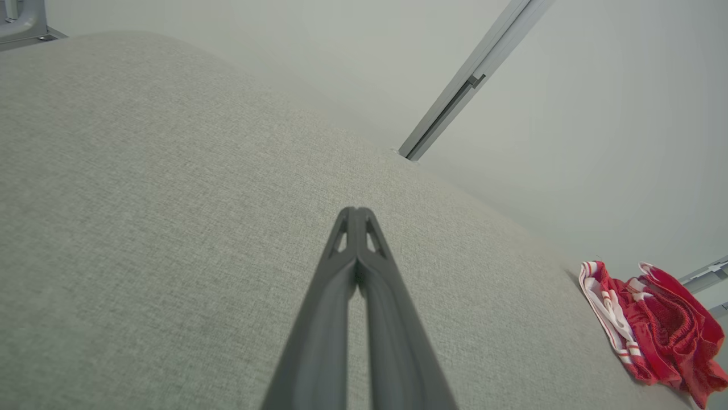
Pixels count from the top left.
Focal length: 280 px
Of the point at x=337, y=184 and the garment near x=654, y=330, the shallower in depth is the point at x=337, y=184.
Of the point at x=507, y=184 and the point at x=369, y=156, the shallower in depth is the point at x=369, y=156.
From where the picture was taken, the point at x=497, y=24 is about 56.9 cm away.
